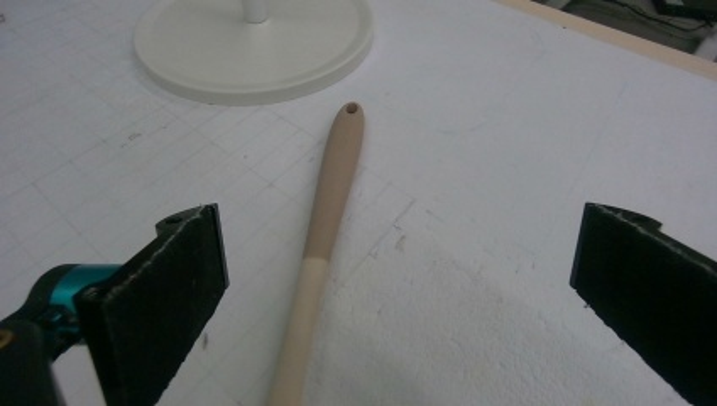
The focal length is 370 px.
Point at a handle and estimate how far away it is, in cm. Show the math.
Location: (327, 220)
Opposite edges: (302, 252), (330, 258)
Apparent size = sqrt((330 - 302)**2 + (258 - 252)**2) = 29 px
Real size ~ 1.5 cm
Distance from the camera = focal length * real size / apparent size = 370 * 1.5 / 29 = 19.1 cm
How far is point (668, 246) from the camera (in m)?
0.069
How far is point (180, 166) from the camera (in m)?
0.230
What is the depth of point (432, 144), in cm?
25.0
